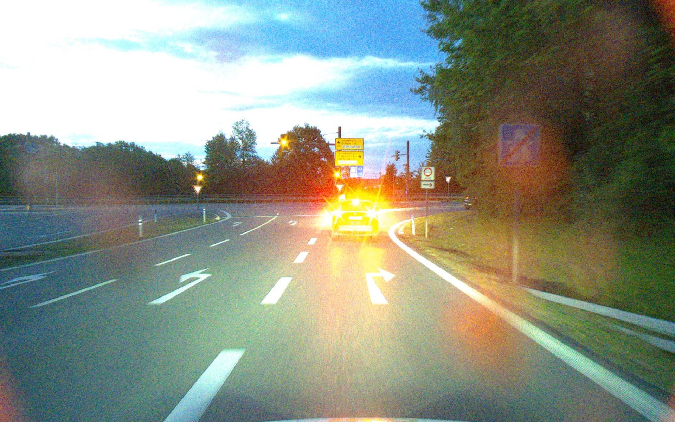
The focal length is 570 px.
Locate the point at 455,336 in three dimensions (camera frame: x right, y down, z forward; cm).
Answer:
(138, 150, 695)

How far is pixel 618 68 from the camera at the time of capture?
17.8 metres

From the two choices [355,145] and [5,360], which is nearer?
[5,360]

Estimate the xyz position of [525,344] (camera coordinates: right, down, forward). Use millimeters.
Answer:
(2097, 1496, 6511)

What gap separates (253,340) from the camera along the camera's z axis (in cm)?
662

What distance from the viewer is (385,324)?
7.53m

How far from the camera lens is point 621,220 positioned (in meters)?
11.8

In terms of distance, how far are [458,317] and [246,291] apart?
4209mm

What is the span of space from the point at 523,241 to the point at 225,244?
1089 centimetres

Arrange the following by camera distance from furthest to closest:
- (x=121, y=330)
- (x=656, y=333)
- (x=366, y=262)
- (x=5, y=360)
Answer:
(x=366, y=262)
(x=121, y=330)
(x=656, y=333)
(x=5, y=360)

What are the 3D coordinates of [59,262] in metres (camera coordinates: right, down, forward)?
(-8.57, 1.57, 17.15)

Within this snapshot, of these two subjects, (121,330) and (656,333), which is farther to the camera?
(121,330)

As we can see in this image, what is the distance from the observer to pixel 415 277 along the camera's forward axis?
40.9ft

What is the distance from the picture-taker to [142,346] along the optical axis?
6427 millimetres

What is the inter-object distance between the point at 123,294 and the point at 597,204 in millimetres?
10314

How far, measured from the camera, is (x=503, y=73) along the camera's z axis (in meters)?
16.5

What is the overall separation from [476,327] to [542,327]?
873 millimetres

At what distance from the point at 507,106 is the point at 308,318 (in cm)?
1005

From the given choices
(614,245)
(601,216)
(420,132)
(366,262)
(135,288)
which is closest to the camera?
(135,288)

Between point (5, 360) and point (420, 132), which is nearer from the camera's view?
point (5, 360)

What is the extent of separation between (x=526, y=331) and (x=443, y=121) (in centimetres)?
2367

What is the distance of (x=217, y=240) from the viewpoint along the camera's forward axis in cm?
2411

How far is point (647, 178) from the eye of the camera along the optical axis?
1208 centimetres
